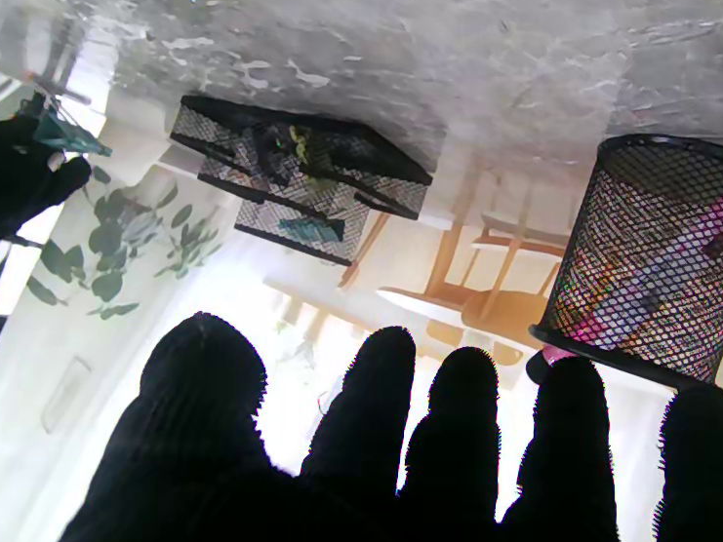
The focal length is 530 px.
Point [99, 417] is how far from the camera? Measure in centimeters. Leave out the unit.
Answer: 99.0
Estimate how far point [110, 321] lies from point [137, 51] in the physical scene. Measure in centimeters. Leave out the unit.
Answer: 79.2
What's farther from the viewpoint: point [450, 10] or point [160, 312]?
Answer: point [160, 312]
Is point [110, 321] or point [137, 51] the nearer one?
Answer: point [137, 51]
Estimate how far from the lens point [569, 340] is. Measure in centimeters. Leave out the unit.
Answer: 22.6
Along the viewing direction, how far away is point [320, 23]? Measure in centimeters. Leave out the unit.
Answer: 23.4
